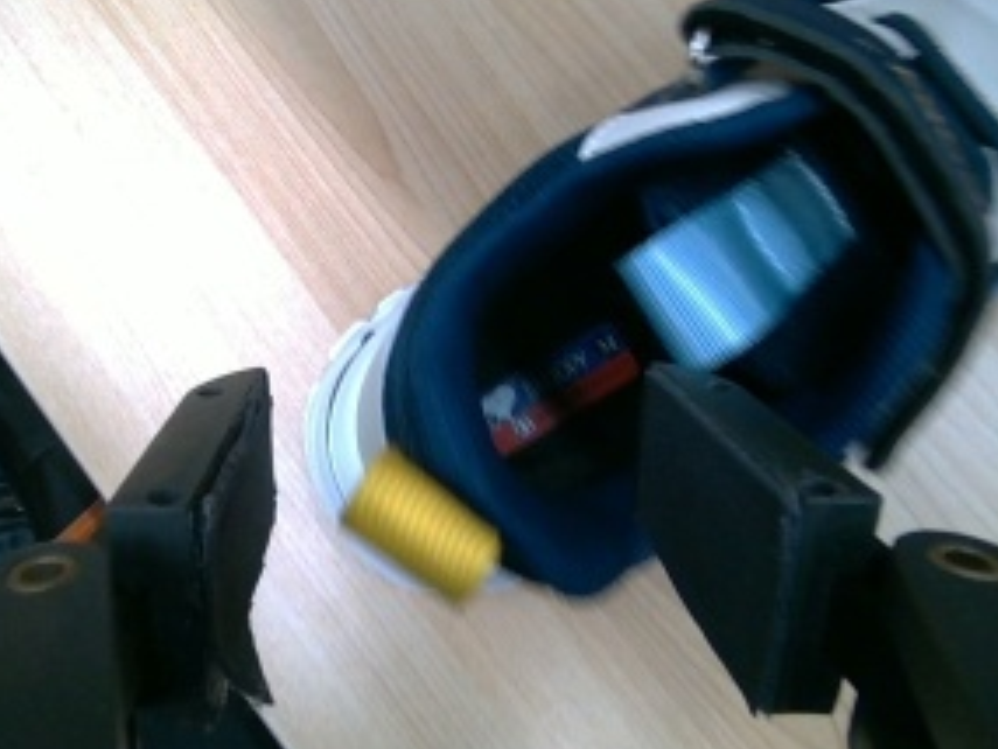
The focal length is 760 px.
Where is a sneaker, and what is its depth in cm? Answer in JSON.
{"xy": [768, 236], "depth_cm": 14.7}
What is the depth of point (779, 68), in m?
0.14
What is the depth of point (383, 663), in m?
0.21
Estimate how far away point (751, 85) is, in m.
0.15
